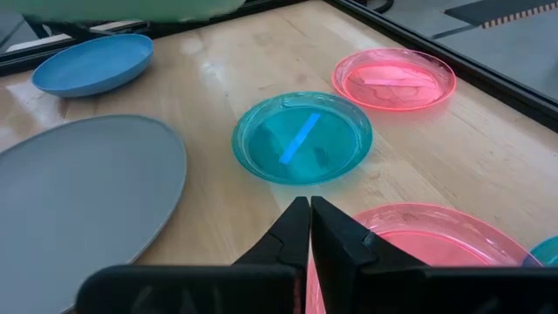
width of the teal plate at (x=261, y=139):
6.2 inches
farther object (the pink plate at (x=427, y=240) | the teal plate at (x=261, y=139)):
The teal plate
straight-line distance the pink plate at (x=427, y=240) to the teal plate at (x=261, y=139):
7.8 inches
